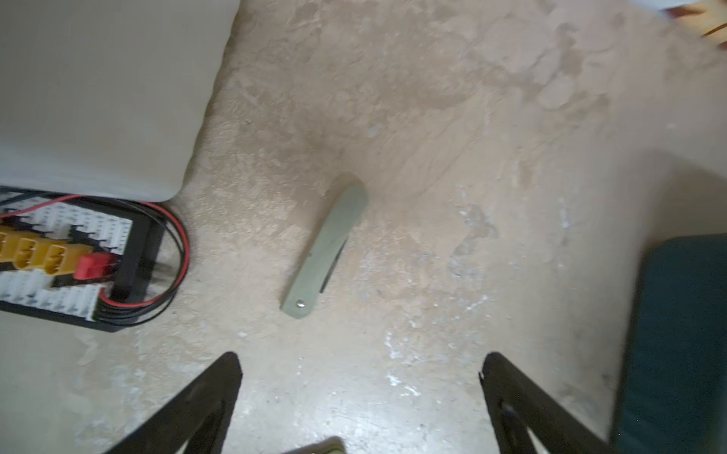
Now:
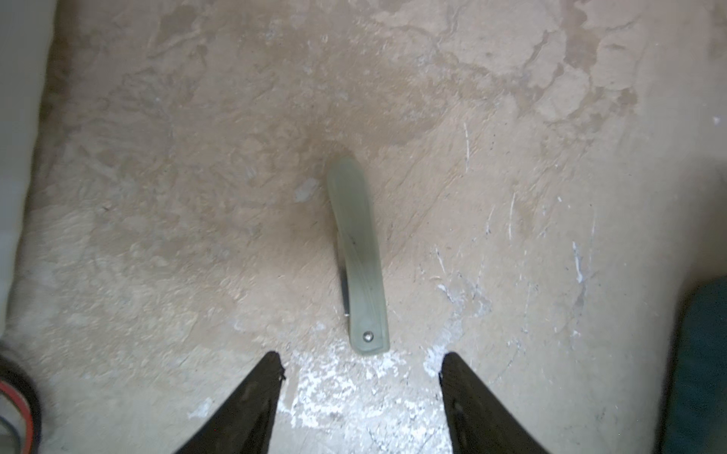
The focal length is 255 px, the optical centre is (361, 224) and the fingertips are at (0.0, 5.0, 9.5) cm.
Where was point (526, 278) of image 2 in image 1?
[524, 217]
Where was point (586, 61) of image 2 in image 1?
[574, 71]
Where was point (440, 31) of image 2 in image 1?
[473, 38]
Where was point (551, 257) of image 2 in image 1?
[544, 205]
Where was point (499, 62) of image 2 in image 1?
[512, 64]
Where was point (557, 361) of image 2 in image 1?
[546, 284]
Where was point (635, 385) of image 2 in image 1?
[607, 316]
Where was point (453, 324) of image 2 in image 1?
[470, 241]
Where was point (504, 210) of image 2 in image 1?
[511, 165]
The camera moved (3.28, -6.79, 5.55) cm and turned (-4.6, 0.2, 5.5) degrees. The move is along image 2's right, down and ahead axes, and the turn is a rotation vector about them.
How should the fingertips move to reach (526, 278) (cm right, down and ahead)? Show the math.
Match in image 1: (524, 217)
Lens distortion: small
With the camera's turn undone = (524, 217) rotated by (4.6, -0.2, -5.5) degrees = (522, 181)
Parallax in y = 181 - 278 = -97 px
Pixels from centre = 181 - 224 = -43 px
Depth = (focal length * move down - pixels from centre * move ahead) / parallax = (255 * (-6.79) - (-43) * 5.55) / (-97) = (-1731.45 - (-238.65)) / (-97) = -1492.8 / (-97) = 15.4 cm
Right of the camera: about 10.0 cm
Down from the camera: about 3.1 cm
Offset = (right, down, depth) - fingertips = (10.0, 3.1, 15.4) - (0.0, 5.0, 9.5) = (10.0, -1.9, 5.9) cm
Between the fingers? no
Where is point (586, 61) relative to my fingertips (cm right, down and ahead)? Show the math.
Match in image 1: (574, 71)
Lens distortion: small, but non-square pixels can throw off triangulation
Estimated depth: about 16.6 cm
Right of the camera: about 14.7 cm
Down from the camera: about -10.0 cm
Offset = (right, down, depth) - fingertips = (14.7, -10.0, 16.6) - (0.0, 5.0, 9.5) = (14.7, -15.0, 7.1) cm
Between the fingers? no
